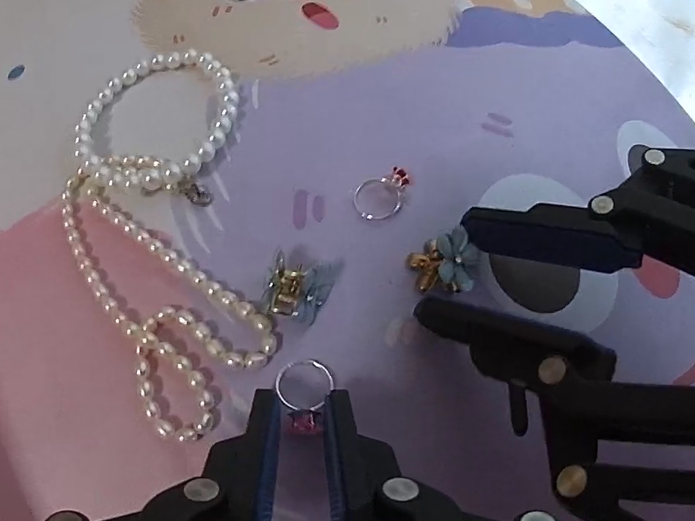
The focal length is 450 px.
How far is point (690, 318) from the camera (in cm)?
14.6
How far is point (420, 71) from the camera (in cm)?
18.6
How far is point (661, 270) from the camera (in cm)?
15.4
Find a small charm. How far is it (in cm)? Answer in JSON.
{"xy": [446, 260], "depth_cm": 14.5}
